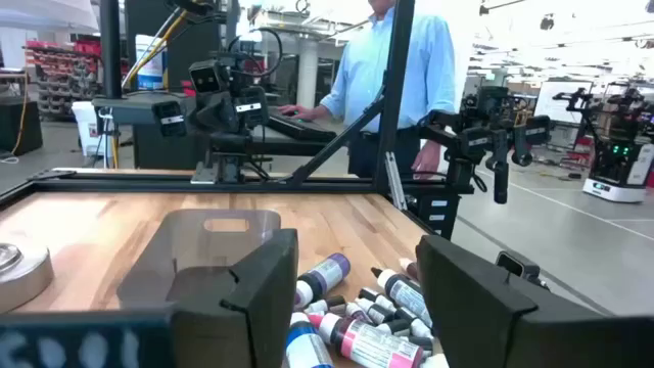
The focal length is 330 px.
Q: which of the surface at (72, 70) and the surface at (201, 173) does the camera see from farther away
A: the surface at (72, 70)
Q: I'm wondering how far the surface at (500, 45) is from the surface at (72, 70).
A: 5.86 metres
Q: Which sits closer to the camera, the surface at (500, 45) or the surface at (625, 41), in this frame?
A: the surface at (625, 41)
